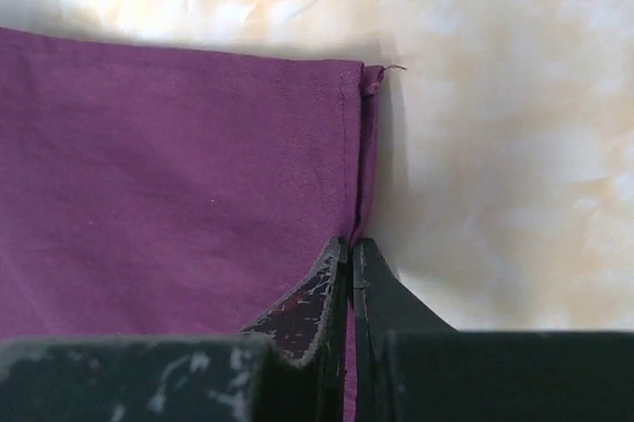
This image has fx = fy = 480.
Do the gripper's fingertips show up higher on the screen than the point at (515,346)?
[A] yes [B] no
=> A
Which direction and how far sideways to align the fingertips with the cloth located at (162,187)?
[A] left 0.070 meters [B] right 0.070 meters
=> A
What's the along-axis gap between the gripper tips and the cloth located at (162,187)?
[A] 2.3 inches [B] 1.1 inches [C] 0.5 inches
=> B
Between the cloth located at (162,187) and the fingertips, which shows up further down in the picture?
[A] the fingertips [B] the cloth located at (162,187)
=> A
